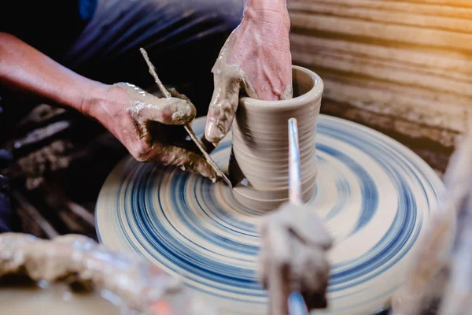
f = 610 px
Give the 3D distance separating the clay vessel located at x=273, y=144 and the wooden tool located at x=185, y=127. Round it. 10 centimeters
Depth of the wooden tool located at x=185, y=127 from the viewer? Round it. 67 centimeters
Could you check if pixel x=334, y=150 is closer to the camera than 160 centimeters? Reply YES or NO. YES
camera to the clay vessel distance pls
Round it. 64 centimeters
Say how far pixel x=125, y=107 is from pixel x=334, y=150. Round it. 27 centimeters
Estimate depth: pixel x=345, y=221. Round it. 67 centimeters
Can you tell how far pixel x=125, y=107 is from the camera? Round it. 70 centimeters
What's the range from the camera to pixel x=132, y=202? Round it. 71 centimeters
